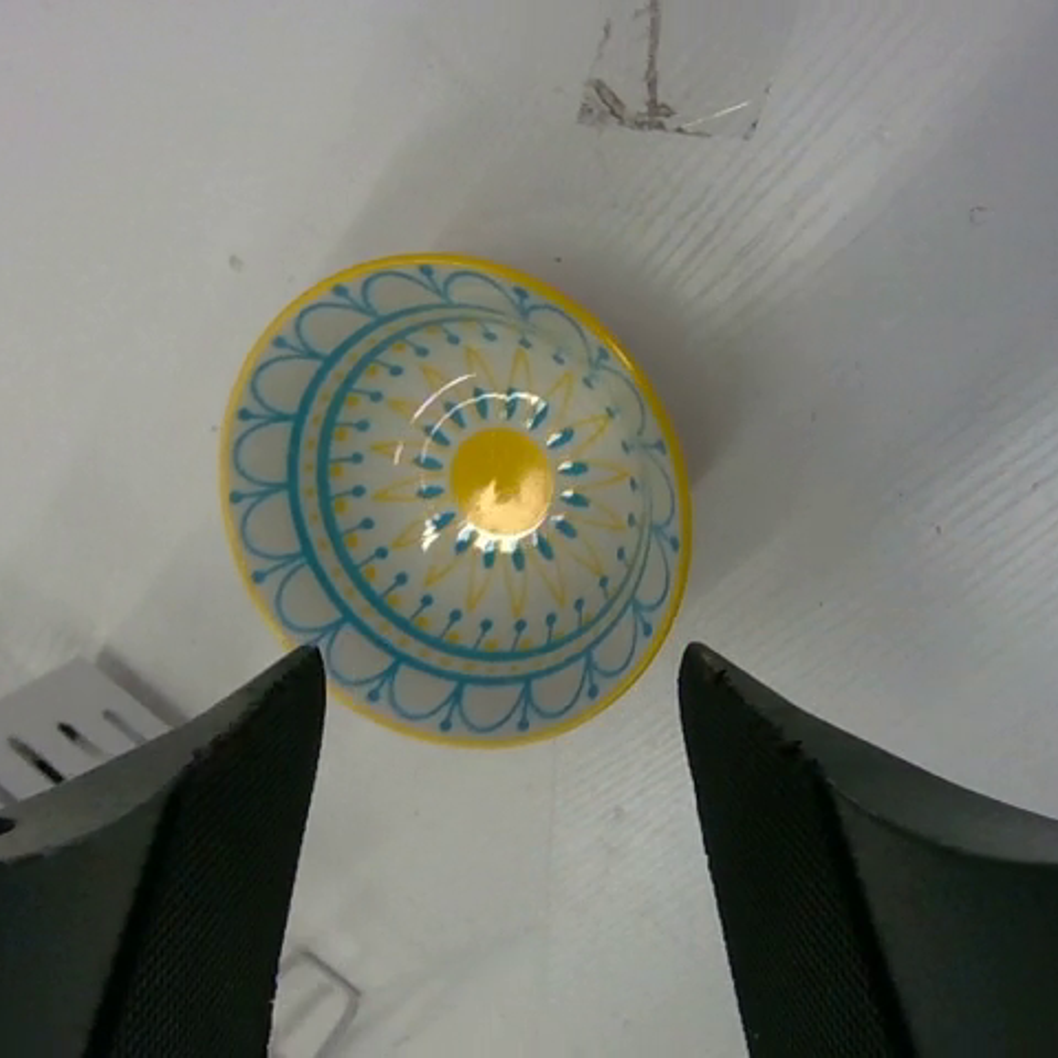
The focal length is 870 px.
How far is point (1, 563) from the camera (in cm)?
33.8
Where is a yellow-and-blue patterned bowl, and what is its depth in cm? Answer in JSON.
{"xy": [452, 468], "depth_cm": 24.1}
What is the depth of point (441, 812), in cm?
29.7
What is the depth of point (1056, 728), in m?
0.220
